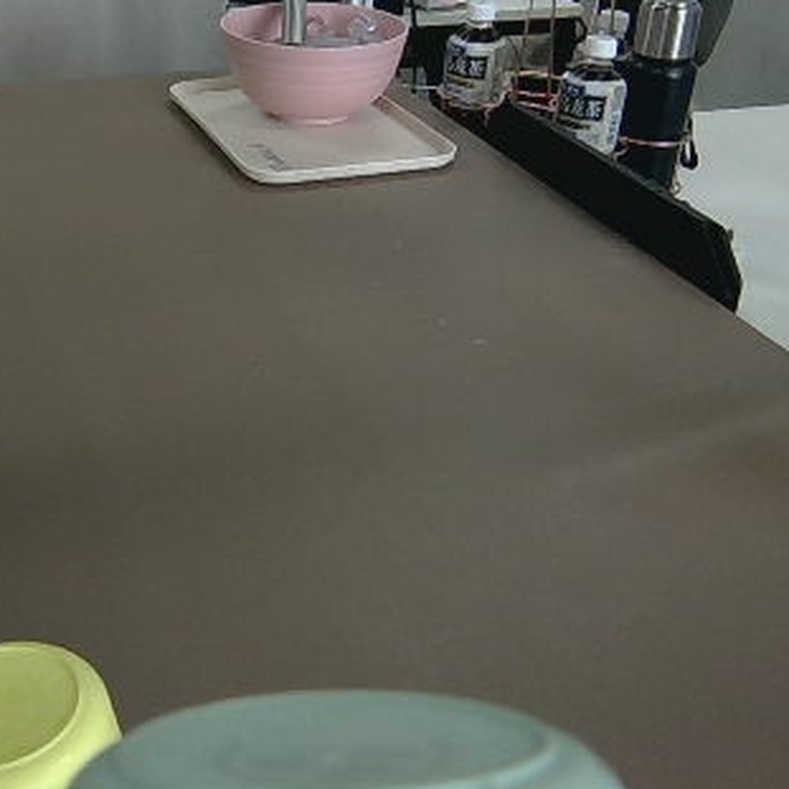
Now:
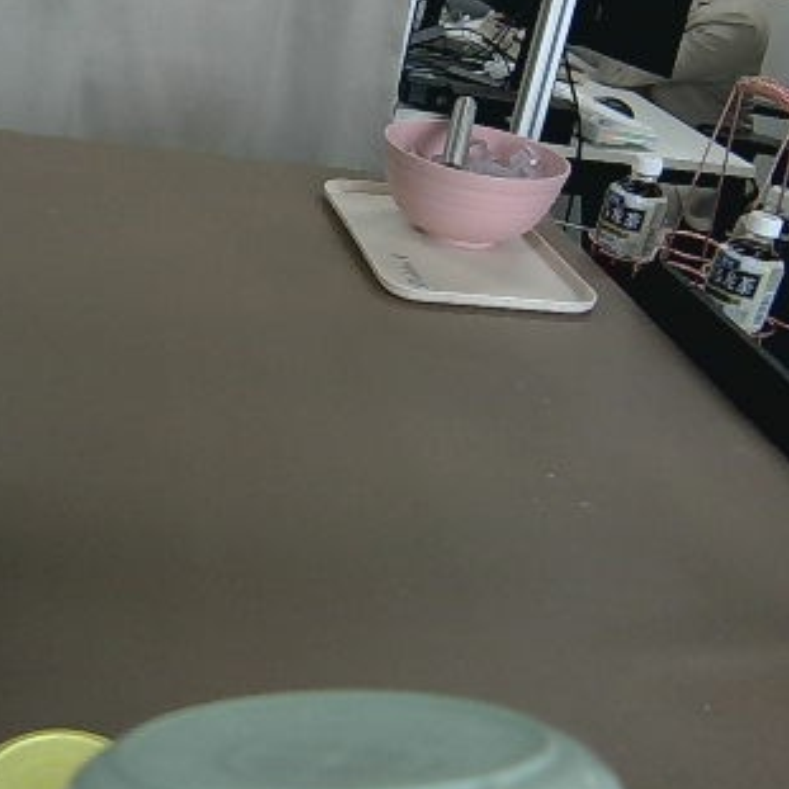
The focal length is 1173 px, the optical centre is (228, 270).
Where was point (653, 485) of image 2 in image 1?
[540, 312]
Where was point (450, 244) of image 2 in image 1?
[305, 124]
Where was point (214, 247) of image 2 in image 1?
[70, 169]
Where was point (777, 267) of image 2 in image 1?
[619, 86]
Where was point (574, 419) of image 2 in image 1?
[455, 266]
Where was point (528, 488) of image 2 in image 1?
[424, 338]
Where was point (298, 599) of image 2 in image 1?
[219, 489]
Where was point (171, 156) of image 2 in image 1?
[9, 89]
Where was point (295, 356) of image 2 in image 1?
[172, 259]
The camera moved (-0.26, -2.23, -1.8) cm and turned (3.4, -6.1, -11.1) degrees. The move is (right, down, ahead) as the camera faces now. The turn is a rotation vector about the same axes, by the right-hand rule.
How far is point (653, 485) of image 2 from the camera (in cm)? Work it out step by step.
Match in image 1: (540, 312)
Lens distortion: small
Corrected for the turn = (540, 312) rotated by (-3.4, 6.1, 11.1) degrees = (658, 458)
Disparity in y = 458 - 485 = -27 px
Pixels from centre = 458 - 270 = 188 px
Depth = (focal length × move down - pixels from centre × move ahead) / disparity = (1173 × (-2.23) - 188 × (-1.8)) / (-27) = (-2615.79 - (-338.4)) / (-27) = -2277.39 / (-27) = 84.3 cm
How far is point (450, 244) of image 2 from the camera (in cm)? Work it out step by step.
Match in image 1: (305, 124)
Lens distortion: small
Corrected for the turn = (305, 124) rotated by (-3.4, 6.1, 11.1) degrees = (451, 222)
Disparity in y = 222 - 244 = -22 px
Pixels from centre = 222 - 270 = -48 px
Depth = (focal length × move down - pixels from centre × move ahead) / disparity = (1173 × (-2.23) - (-48) × (-1.8)) / (-22) = (-2615.79 - 86.4) / (-22) = -2702.19 / (-22) = 122.8 cm
